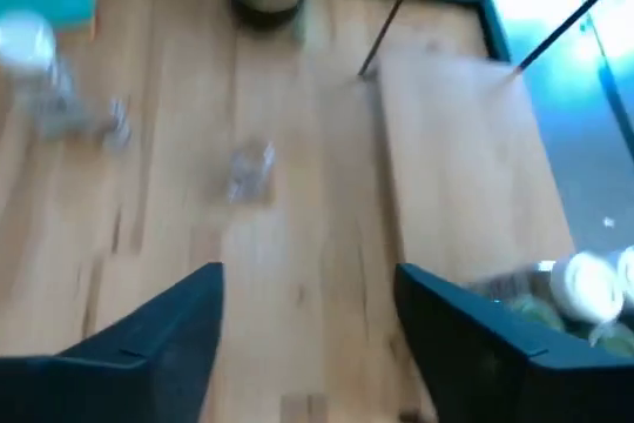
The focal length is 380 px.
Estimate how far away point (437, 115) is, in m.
0.43
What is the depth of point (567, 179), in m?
0.48
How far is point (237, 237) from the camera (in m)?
0.38
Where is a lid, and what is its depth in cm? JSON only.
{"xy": [19, 37], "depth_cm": 29.7}
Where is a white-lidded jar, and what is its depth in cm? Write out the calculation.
Pixel: (586, 287)
Edges: (574, 256), (598, 323)
Size in pixels = sqrt((598 - 574)**2 + (323 - 256)**2) = 71 px
Real size ~ 4.5 cm
Distance from the camera = focal length * real size / size in pixels = 380 * 4.5 / 71 = 24.1 cm
